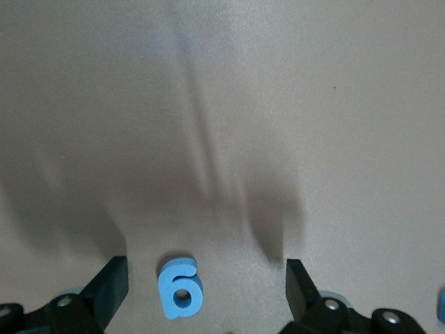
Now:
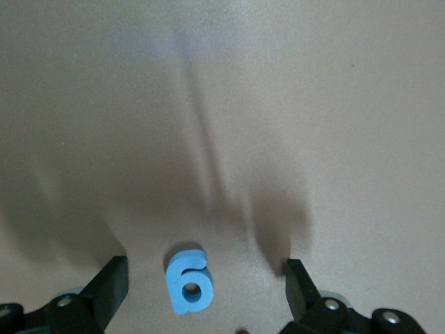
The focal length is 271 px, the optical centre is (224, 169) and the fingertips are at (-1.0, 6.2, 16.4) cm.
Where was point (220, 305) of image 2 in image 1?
[210, 311]
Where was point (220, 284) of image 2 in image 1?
[209, 291]
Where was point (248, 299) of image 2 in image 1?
[236, 305]
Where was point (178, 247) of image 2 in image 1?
[170, 255]
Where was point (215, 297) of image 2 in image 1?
[205, 303]
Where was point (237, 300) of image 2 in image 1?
[225, 306]
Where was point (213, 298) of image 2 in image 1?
[203, 304]
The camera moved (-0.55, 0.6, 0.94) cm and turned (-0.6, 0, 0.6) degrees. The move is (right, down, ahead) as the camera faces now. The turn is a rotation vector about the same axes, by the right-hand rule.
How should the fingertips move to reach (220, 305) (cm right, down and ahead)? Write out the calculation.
In image 1: (210, 311)
Lens distortion: small
Corrected for the turn = (210, 311) rotated by (0.6, 0, -0.6) degrees = (212, 308)
Disparity in x = 212 - 220 = -8 px, too small to triangulate
Depth by eye ≈ 15.2 cm
Right of the camera = (x - centre x) * depth / focal length = (220 - 224) * 15.2 / 271 = -0.2 cm
Down from the camera = (y - centre y) * depth / focal length = (305 - 169) * 15.2 / 271 = 7.6 cm
From the fingertips = (right, down, depth) - fingertips = (-0.2, 7.6, 15.2) - (-1.0, 6.2, 16.4) = (0.8, 1.4, -1.2) cm
Would closing now pinch that exact spot? maybe
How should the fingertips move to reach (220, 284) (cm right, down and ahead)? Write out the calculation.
In image 1: (209, 291)
Lens distortion: small, but there's too little parallax to triangulate reliably
Depth by eye ≈ 15.0 cm
Right of the camera = (x - centre x) * depth / focal length = (220 - 224) * 15.0 / 271 = -0.2 cm
Down from the camera = (y - centre y) * depth / focal length = (284 - 169) * 15.0 / 271 = 6.4 cm
From the fingertips = (right, down, depth) - fingertips = (-0.2, 6.4, 15.0) - (-1.0, 6.2, 16.4) = (0.8, 0.2, -1.4) cm
Would closing now pinch that exact spot? yes
